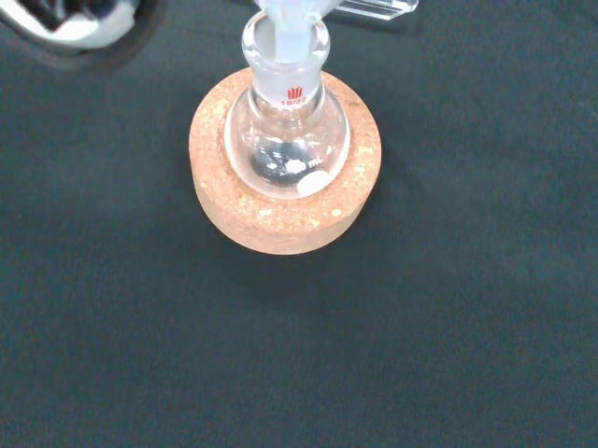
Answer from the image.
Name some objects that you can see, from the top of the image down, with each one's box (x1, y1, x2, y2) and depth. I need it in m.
1. shiny metallic round object: [0, 0, 141, 50], 0.271 m
2. clear glass flask: [224, 12, 350, 200], 0.208 m
3. round cork ring: [189, 69, 381, 255], 0.218 m

